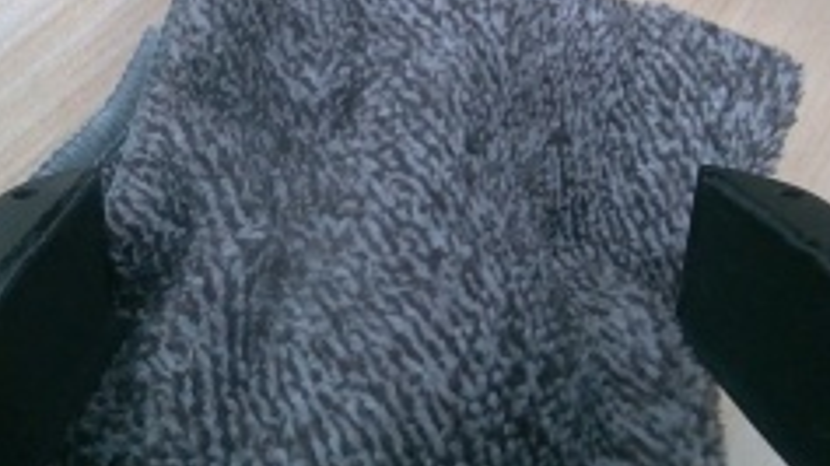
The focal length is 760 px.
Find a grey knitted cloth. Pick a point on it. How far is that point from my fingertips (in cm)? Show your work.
Where the fingertips would meet: at (391, 205), depth ≈ 11.2 cm
Grey knitted cloth: at (407, 397), depth ≈ 8.1 cm
Ahead = object depth − fingertip depth = 8.1 − 11.2 = -3.1 cm
Right of the fingertips ≈ -0.1 cm
Down from the fingertips ≈ 1.9 cm
Straight-line distance = √(ahead² + right² + down²) = √((-3.1)² + (-0.1)² + 1.9²) = 3.6 cm
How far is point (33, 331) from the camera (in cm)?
7.2
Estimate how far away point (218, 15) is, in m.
0.108
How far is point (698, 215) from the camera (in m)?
0.088
